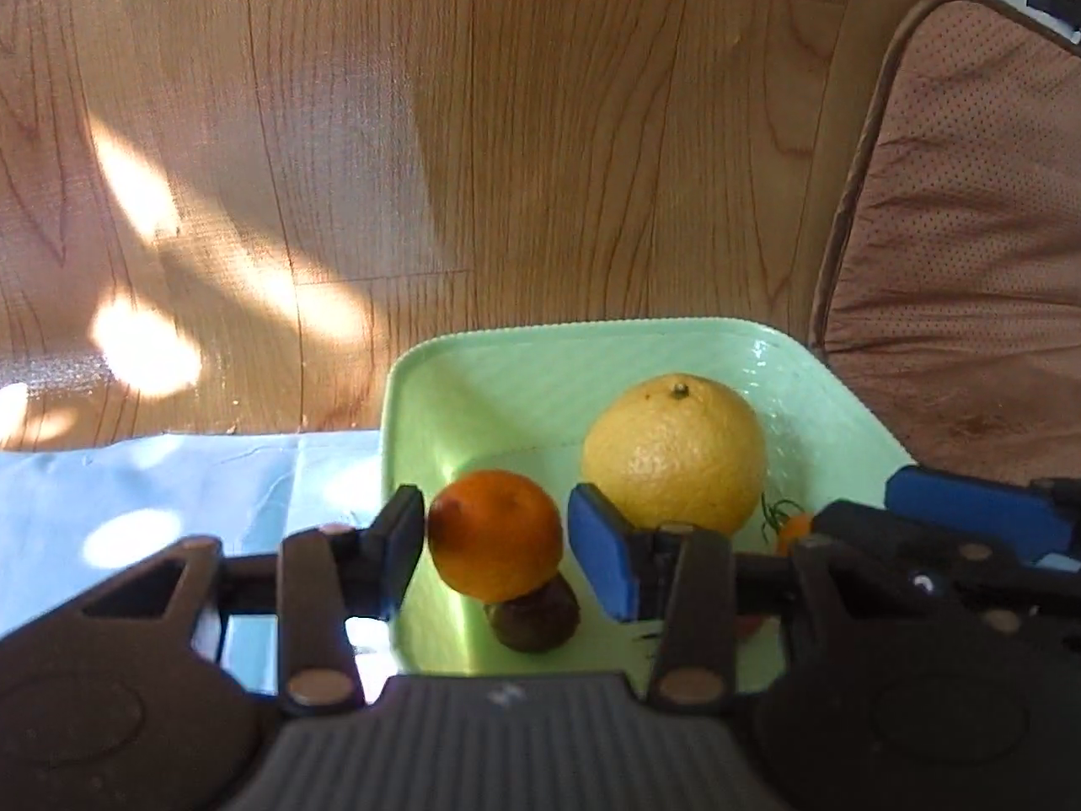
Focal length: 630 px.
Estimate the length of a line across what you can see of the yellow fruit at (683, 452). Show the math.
Actual span ~ 6.3 cm
Edge pixels: (584, 444), (765, 459)
Apparent span = sqrt((765 - 584)**2 + (459 - 444)**2) = 182 px
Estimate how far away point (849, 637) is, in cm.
6.1
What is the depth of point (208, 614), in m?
0.076
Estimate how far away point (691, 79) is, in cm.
25.9
